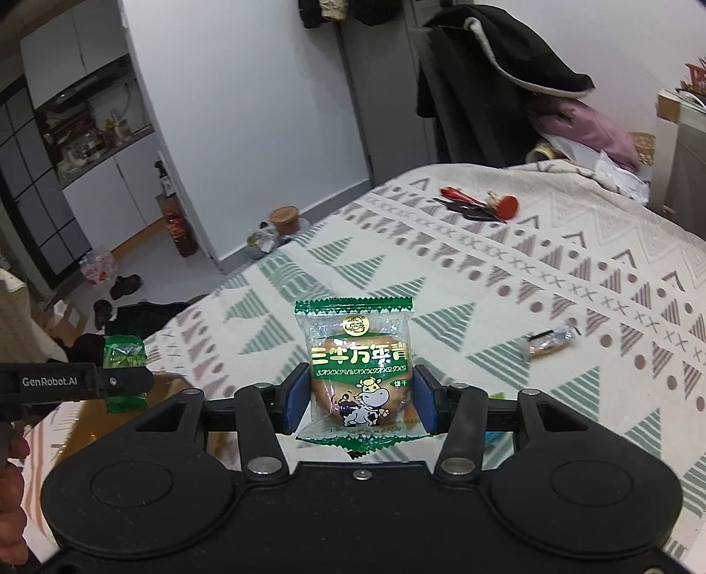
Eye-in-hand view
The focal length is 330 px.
So which is further, the small wrapped snack at (550, 342) or the red stamp at (507, 207)? Answer: The red stamp
Could you work out the distance between the red stamp at (507, 207) and the small wrapped snack at (550, 342) in feet? Answer: 0.9 feet
I'd like the distance from the camera to the spot at (334, 88). I need it in feet. Answer: 4.6 feet
How far does the camera sit from the spot at (231, 225) in feet? Answer: 4.6 feet
What's the z-distance of the spot at (97, 251) from the camera in feet? Answer: 5.8 feet
i need the depth for the spot at (478, 408)
I need it in feet. Answer: 0.3 feet
I want to know how far the spot at (513, 347) is from the camera. I need it in feet. Answer: 1.0 feet
